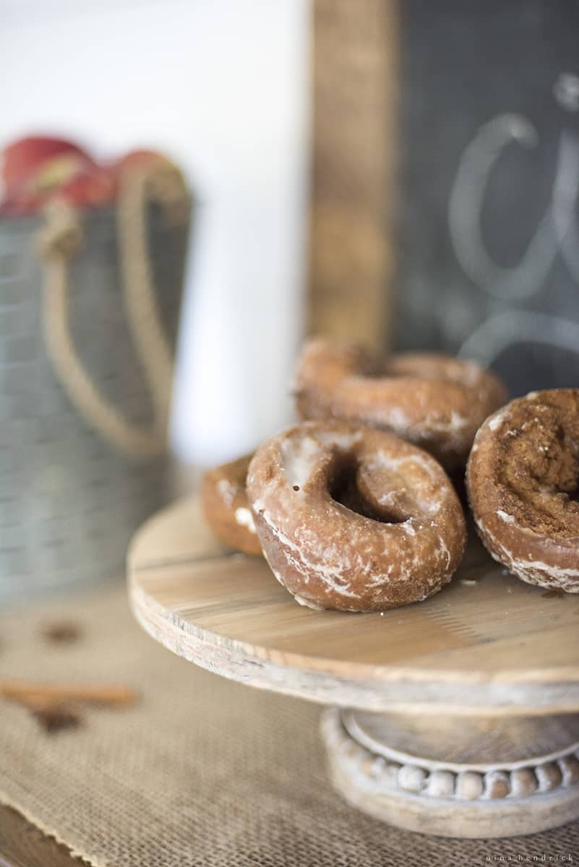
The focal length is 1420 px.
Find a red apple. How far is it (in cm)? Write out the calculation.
Pixel: (137, 160)
Edges: (110, 165), (165, 156)
Size in pixels = √((165 - 110)² + (165 - 156)²) = 56 px
True size ≈ 3.6 cm
Distance from the camera = focal length · true size / size in pixels = 1420 · 3.6 / 56 = 91.3 cm
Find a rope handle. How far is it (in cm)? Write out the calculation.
Pixel: (134, 306)
Edges: (113, 446), (126, 170)
Size in pixels = √((126 - 113)² + (446 - 170)²) = 276 px
True size ≈ 17.4 cm
Distance from the camera = focal length · true size / size in pixels = 1420 · 17.4 / 276 = 89.5 cm
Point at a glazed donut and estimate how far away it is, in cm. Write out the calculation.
Pixel: (355, 516)
Edges: (251, 467), (457, 565)
Size in pixels = √((457 - 251)² + (565 - 467)²) = 228 px
True size ≈ 9.8 cm
Distance from the camera = focal length · true size / size in pixels = 1420 · 9.8 / 228 = 61.0 cm
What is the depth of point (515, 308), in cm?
87.1
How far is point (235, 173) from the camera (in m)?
1.094
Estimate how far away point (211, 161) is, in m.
1.114
